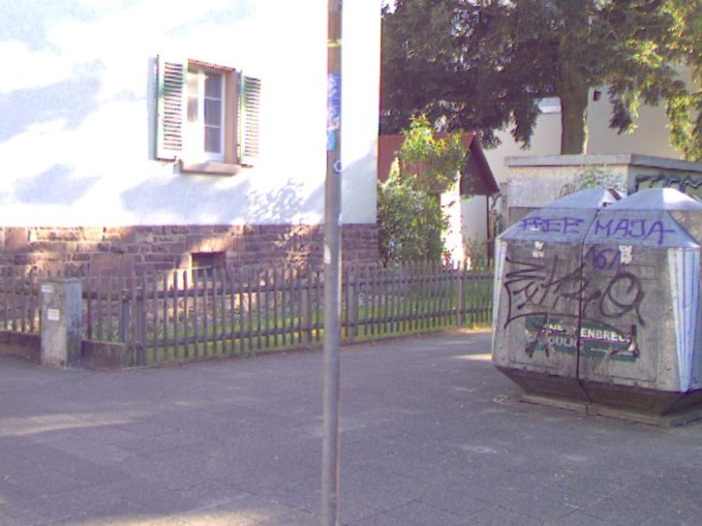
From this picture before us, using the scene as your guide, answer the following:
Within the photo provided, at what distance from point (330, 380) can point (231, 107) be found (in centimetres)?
726

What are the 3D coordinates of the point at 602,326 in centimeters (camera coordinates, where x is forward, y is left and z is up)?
(773, -177, -43)

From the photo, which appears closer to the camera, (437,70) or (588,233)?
(588,233)

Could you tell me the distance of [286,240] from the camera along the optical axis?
16137mm

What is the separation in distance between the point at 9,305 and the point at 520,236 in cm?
480

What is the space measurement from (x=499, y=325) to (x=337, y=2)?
4.96 meters

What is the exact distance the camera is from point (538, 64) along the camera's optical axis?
29.6 meters

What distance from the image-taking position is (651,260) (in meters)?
7.51

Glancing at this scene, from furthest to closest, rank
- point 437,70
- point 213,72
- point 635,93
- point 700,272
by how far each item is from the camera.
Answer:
point 635,93
point 437,70
point 213,72
point 700,272

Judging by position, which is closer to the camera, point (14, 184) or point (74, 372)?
point (74, 372)

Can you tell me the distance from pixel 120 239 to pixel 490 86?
18.0 meters

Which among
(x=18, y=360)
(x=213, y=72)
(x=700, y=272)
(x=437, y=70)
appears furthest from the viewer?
(x=437, y=70)

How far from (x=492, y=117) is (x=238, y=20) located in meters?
21.4

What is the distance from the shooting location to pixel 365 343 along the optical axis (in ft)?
35.7

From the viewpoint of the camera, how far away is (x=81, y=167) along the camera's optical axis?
12.2m

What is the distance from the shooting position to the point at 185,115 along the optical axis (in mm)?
13742

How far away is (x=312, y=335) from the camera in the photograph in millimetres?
11418

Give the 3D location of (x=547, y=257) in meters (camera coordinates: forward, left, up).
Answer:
(8.00, -1.44, 0.04)

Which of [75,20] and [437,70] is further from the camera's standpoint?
[437,70]

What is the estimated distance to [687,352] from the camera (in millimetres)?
7398

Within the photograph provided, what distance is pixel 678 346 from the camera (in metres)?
7.44

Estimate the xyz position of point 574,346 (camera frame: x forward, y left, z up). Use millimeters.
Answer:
(7868, -1598, -589)

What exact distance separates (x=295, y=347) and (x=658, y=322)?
13.0 ft
